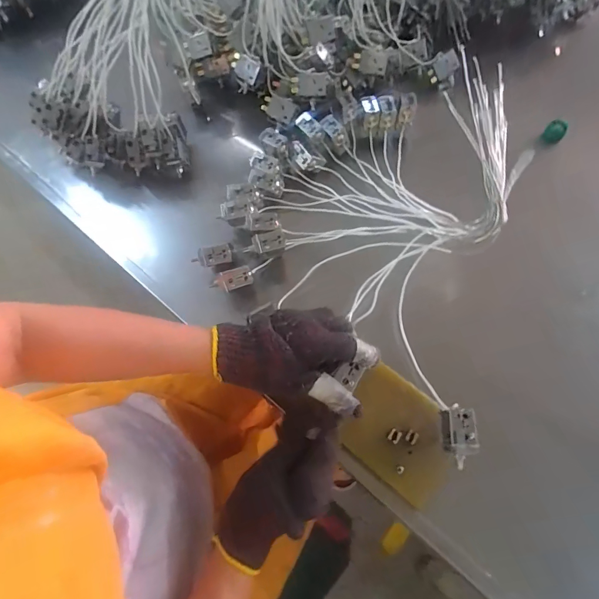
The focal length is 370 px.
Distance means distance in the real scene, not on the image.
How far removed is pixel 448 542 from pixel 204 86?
0.782 metres

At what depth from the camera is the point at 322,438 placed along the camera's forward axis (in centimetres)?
33.6

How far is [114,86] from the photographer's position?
56.5cm

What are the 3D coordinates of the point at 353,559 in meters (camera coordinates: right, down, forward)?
(0.161, 0.771, 1.112)

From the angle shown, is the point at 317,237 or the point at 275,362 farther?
the point at 317,237

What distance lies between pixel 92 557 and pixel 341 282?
385 mm

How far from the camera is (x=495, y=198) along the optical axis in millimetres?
426

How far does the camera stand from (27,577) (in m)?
0.203

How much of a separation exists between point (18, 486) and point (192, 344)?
6.23 inches

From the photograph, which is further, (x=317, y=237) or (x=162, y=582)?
(x=317, y=237)

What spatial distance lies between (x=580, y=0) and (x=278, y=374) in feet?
3.125

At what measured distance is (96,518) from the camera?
0.264 meters

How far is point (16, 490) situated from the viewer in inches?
8.61

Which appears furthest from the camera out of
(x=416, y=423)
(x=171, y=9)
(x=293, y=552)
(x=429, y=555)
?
(x=429, y=555)

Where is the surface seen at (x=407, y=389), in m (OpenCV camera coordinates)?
(0.116, 0.097, 0.404)

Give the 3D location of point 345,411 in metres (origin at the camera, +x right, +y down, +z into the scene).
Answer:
(0.042, 0.101, 0.338)

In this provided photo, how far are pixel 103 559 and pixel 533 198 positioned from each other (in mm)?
826

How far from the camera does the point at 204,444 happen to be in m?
0.503

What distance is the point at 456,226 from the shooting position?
444 millimetres

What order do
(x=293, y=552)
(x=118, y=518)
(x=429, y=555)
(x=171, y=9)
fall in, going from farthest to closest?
(x=429, y=555), (x=171, y=9), (x=293, y=552), (x=118, y=518)

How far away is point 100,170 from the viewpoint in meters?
0.584

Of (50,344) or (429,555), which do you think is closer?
(50,344)

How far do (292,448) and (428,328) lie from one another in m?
0.302
